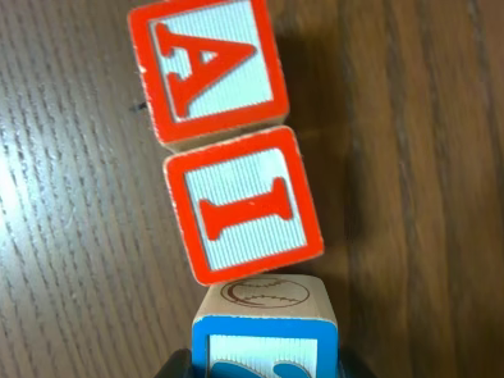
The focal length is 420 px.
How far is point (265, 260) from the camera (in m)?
0.087
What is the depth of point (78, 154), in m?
0.117
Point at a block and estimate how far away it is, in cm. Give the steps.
Pixel: (265, 326)
Opposite edges: (193, 363), (335, 363)
Apparent span = 335 − 193 = 142 px
Actual span ≈ 2.8 cm
Distance from the camera = focal length × actual span / apparent span = 420 × 2.8 / 142 = 8.3 cm
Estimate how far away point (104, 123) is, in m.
0.116
